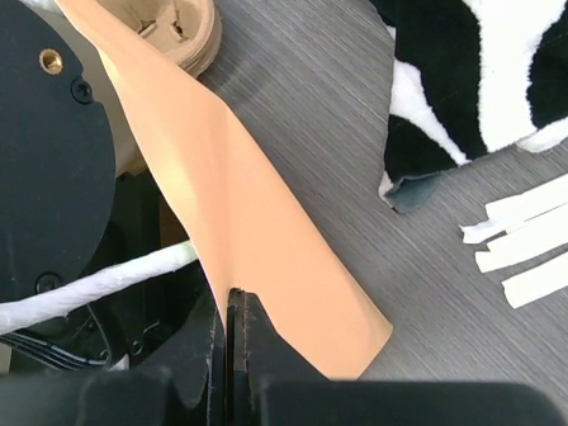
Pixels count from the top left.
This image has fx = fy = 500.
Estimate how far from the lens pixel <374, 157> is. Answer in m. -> 0.38 m.
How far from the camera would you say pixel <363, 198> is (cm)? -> The camera is 38 cm from pixel <363, 198>.
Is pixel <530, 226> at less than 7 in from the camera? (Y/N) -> N
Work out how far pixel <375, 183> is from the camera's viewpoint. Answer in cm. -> Depth: 38 cm.
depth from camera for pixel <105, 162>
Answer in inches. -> Pixel <105, 162> sits about 5 in away.
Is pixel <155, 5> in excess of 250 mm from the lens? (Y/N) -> Y
